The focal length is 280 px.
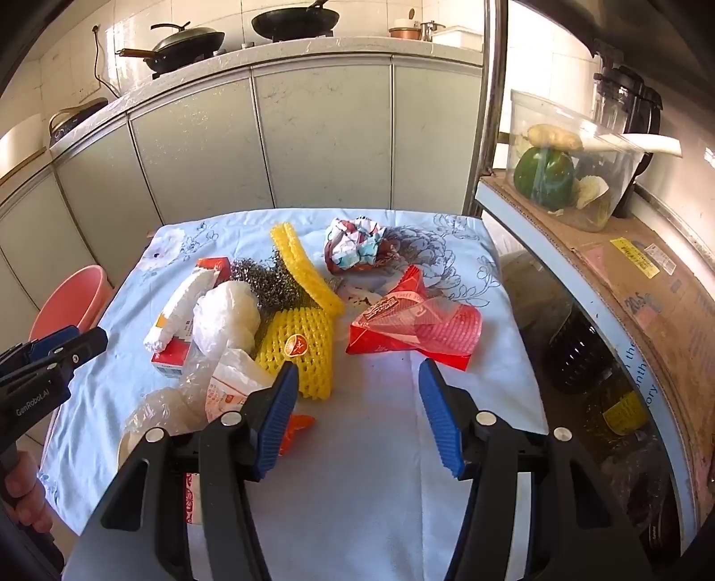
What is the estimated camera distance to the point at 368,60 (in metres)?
0.555

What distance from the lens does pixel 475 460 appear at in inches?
2.50

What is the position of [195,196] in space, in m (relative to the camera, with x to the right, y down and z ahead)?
(-0.505, -0.306, 0.712)

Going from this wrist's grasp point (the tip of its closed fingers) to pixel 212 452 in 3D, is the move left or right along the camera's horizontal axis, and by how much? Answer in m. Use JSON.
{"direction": "left", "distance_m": 0.041}

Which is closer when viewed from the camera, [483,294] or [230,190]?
[483,294]

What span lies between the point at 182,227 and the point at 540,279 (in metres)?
0.630

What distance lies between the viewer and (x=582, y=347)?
0.447m

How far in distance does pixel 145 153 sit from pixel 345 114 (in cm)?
61.5

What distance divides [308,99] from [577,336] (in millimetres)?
898

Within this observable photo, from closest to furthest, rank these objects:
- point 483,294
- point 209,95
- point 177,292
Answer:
point 177,292
point 483,294
point 209,95

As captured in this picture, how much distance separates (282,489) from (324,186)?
2.709 ft

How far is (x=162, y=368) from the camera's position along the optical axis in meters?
0.189

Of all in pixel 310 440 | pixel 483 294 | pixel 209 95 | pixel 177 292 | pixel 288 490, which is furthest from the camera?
pixel 209 95

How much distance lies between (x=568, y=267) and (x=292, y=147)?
2.426ft

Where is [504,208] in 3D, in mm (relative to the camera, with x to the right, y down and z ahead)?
(218, -127, 353)

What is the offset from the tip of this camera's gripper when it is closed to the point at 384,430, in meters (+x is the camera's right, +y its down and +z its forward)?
(0.017, 0.057, 0.045)

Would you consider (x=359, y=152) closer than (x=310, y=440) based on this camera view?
No

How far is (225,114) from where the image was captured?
0.572 m

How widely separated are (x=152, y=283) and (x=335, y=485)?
0.318m

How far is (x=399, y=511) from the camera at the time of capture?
13.2cm

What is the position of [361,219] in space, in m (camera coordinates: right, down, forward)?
(0.004, -0.074, 0.265)

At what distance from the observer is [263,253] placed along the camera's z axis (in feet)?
0.996

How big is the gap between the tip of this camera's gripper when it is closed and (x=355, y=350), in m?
0.086

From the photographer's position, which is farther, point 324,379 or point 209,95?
point 209,95

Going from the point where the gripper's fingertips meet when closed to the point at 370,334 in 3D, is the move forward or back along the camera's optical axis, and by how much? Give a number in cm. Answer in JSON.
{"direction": "forward", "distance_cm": 7.5}

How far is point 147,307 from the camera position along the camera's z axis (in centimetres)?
25.9

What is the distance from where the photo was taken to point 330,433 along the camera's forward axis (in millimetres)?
173
